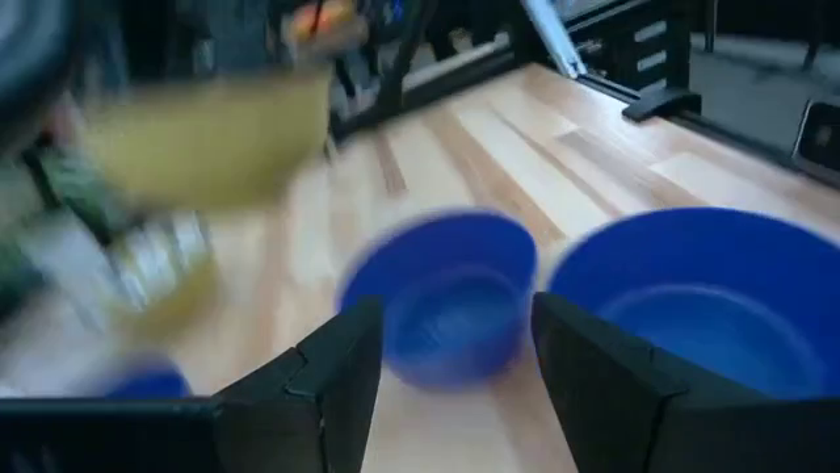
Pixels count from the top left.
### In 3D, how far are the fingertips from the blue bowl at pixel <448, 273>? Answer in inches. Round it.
Approximately 8 inches.

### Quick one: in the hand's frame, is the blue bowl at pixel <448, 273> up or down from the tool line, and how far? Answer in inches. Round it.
Down by 3 inches.

